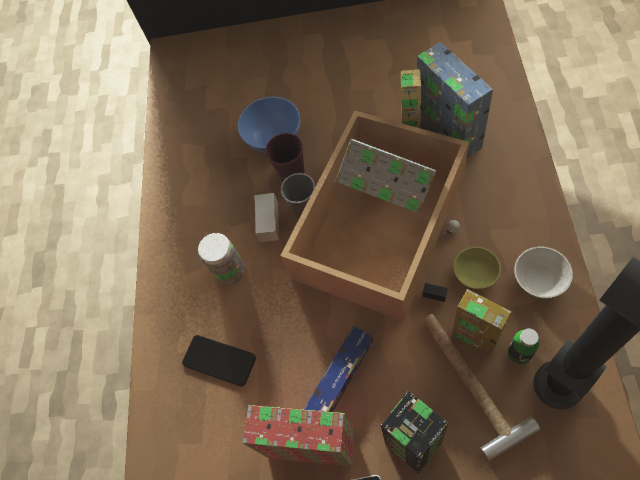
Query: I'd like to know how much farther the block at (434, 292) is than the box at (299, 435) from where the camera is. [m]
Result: About 0.26 m
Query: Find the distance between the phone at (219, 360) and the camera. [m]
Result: About 1.24 m
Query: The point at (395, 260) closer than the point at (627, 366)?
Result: Yes
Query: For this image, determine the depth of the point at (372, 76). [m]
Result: About 1.53 m
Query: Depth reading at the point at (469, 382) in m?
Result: About 1.14 m
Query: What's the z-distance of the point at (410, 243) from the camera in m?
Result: About 1.31 m
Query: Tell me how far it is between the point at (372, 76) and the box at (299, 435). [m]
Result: About 0.93 m
